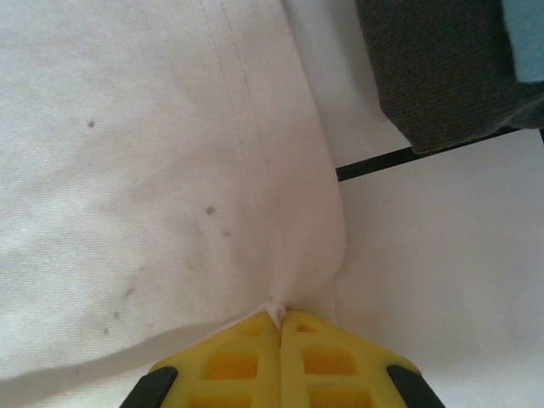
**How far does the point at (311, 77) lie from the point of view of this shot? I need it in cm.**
~9.7 cm

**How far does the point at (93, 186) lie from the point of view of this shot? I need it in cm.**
~9.8 cm

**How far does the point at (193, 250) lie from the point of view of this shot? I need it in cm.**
~9.8 cm

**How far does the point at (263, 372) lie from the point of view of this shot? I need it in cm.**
~6.1 cm

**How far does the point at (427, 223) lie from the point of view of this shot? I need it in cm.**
~9.3 cm

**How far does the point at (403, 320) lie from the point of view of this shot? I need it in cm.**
~9.4 cm

